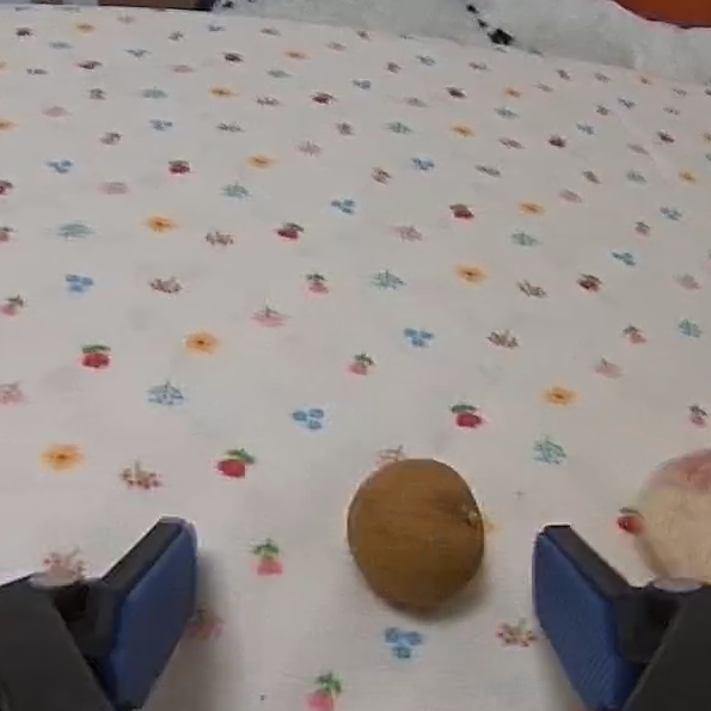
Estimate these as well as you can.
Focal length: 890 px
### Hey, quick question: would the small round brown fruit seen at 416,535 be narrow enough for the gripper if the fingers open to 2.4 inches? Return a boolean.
true

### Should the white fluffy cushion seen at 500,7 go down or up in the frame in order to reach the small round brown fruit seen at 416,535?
down

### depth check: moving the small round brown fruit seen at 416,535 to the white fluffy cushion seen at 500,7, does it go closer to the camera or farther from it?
farther

